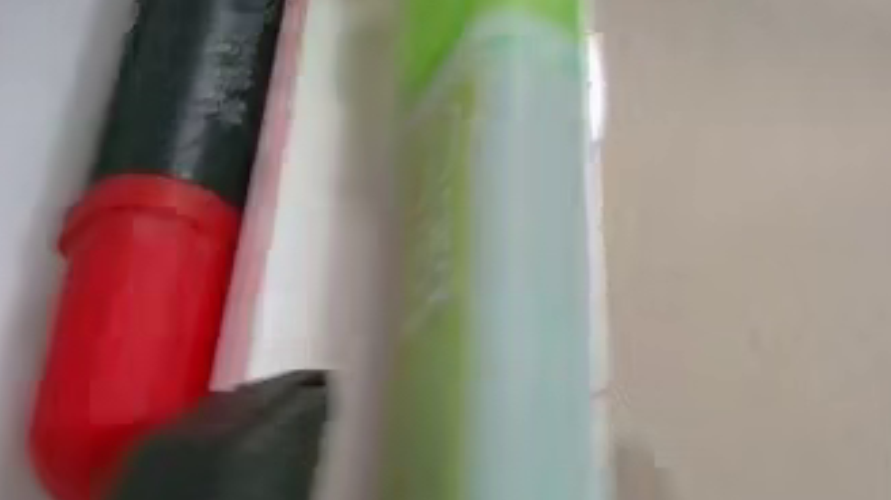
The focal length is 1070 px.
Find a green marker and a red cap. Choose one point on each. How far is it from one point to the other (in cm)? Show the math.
Green marker: pixel (487, 365), depth: about 10.7 cm
Red cap: pixel (134, 324), depth: about 10.5 cm
Gap in the image plane: about 3.5 cm
Depth gap = 10.7 - 10.5 = 0.2 cm
Straight-line distance = sqrt(gap in the image plane^2 + depth gap^2) = sqrt(3.5^2 + 0.2^2) = 3.5 cm
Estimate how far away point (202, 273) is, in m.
0.11
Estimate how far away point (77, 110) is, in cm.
12.9
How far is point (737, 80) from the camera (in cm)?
16.9
